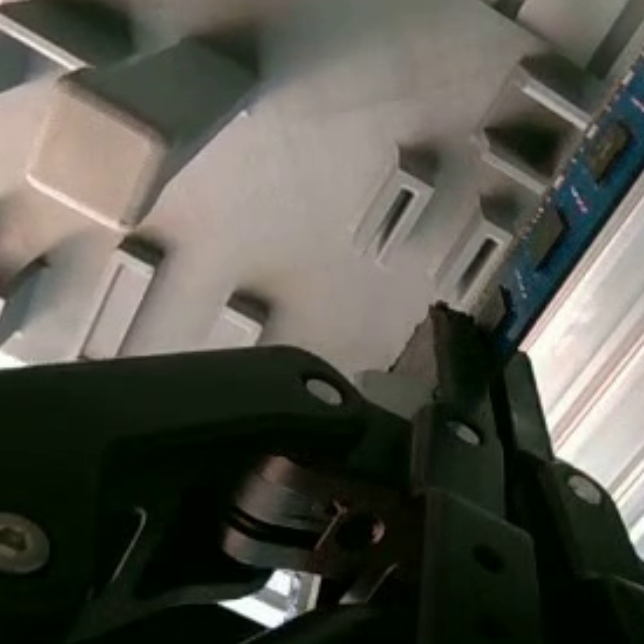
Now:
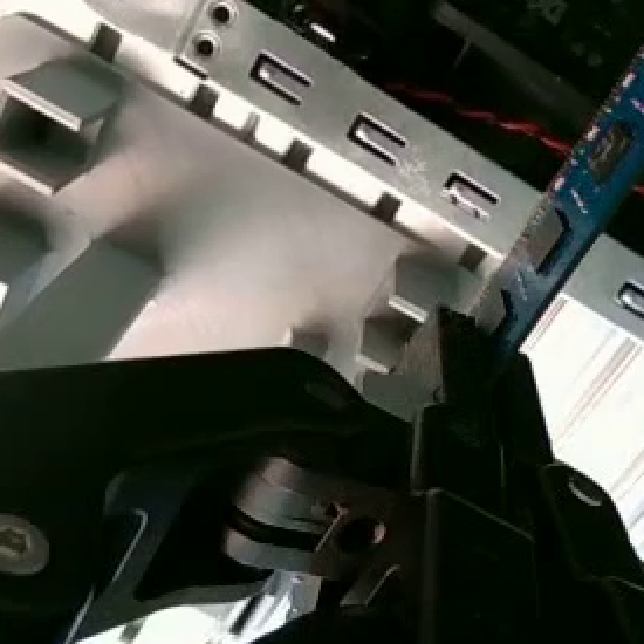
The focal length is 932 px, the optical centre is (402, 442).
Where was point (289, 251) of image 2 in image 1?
[400, 52]
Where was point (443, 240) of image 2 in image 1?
[574, 35]
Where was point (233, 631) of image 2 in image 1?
hidden
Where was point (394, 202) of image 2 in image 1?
out of view
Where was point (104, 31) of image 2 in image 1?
out of view
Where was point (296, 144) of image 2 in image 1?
out of view
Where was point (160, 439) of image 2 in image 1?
on the gripper
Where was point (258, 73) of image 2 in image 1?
out of view
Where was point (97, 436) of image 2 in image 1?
on the gripper
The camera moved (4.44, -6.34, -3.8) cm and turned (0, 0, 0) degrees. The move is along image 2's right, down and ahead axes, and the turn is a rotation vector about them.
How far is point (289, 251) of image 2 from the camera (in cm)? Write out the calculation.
Same point in image 1: (400, 52)
Lens distortion: small
Corrected for the turn = (400, 52) rotated by (0, 0, 0) degrees = (400, 52)
Disparity in y = 52 - 251 = -199 px
Pixels from centre = 52 - 442 = -390 px
Depth = (focal length * move down - pixels from centre * move ahead) / disparity = (932 * (-6.34) - (-390) * (-3.8)) / (-199) = (-5908.88 - 1482) / (-199) = -7390.88 / (-199) = 37.1 cm
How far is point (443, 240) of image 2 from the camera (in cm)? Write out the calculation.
Same point in image 1: (574, 35)
Lens distortion: small
Corrected for the turn = (574, 35) rotated by (0, 0, 0) degrees = (574, 35)
Disparity in y = 35 - 240 = -205 px
Pixels from centre = 35 - 442 = -407 px
Depth = (focal length * move down - pixels from centre * move ahead) / disparity = (932 * (-6.34) - (-407) * (-3.8)) / (-205) = (-5908.88 - 1546.6) / (-205) = -7455.48 / (-205) = 36.4 cm
